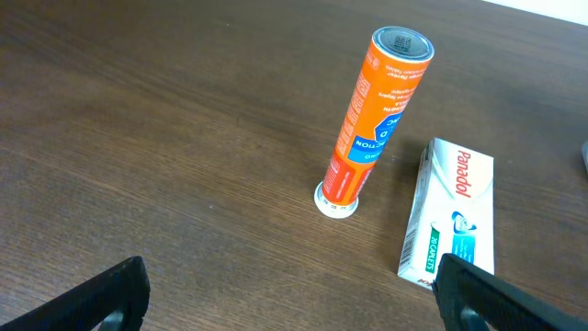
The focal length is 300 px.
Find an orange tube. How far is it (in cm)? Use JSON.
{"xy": [376, 116], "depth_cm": 14.9}
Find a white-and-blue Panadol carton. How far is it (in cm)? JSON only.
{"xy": [451, 221], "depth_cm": 20.7}
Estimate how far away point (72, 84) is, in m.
0.287
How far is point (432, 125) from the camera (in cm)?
30.4
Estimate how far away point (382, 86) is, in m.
0.134
